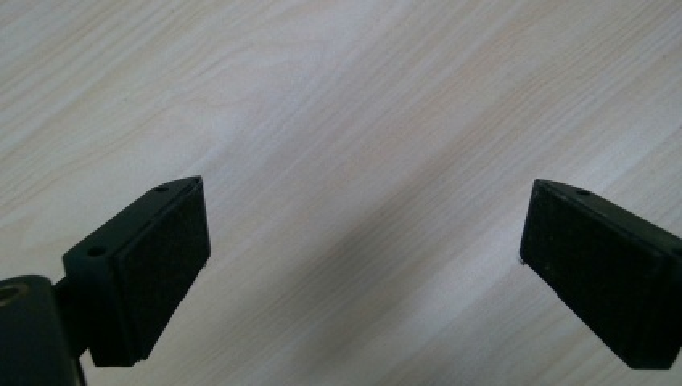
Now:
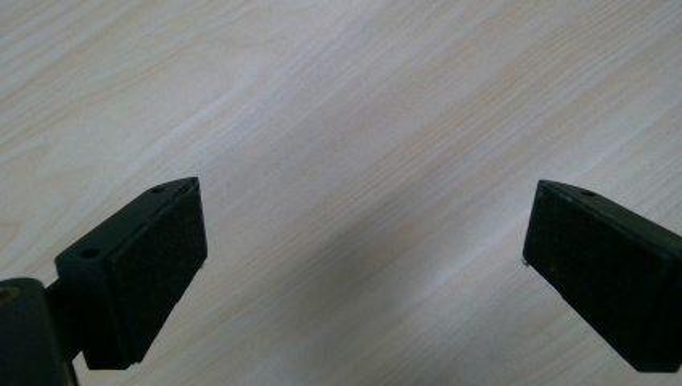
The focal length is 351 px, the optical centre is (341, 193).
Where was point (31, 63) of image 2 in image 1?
[11, 135]
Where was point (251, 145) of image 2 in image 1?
[232, 206]
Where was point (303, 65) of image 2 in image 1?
[279, 122]
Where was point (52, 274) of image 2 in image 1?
hidden
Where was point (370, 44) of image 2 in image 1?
[346, 96]
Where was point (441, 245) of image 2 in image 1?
[427, 298]
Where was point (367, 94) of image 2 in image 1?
[345, 148]
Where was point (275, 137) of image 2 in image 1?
[256, 197]
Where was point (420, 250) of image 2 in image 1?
[407, 304]
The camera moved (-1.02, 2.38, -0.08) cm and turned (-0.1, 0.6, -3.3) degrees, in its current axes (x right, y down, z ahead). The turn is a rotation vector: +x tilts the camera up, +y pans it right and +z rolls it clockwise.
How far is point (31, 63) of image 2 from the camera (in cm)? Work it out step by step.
Same point in image 1: (11, 135)
Lens distortion: small
Corrected for the turn = (11, 135) rotated by (0.1, -0.6, 3.3) degrees = (8, 115)
Disparity in y = 115 - 63 = 52 px
Pixels from centre = 115 - 193 = -78 px
Depth = (focal length * move down - pixels from centre * move ahead) / disparity = (351 * 2.38 - (-78) * (-0.08)) / 52 = (835.38 - 6.24) / 52 = 829.14 / 52 = 15.9 cm
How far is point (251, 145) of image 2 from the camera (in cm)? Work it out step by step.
Same point in image 1: (232, 206)
Lens distortion: small
Corrected for the turn = (232, 206) rotated by (0.1, -0.6, 3.3) degrees = (227, 199)
Disparity in y = 199 - 145 = 54 px
Pixels from centre = 199 - 193 = 6 px
Depth = (focal length * move down - pixels from centre * move ahead) / disparity = (351 * 2.38 - 6 * (-0.08)) / 54 = (835.38 - (-0.48)) / 54 = 835.86 / 54 = 15.5 cm
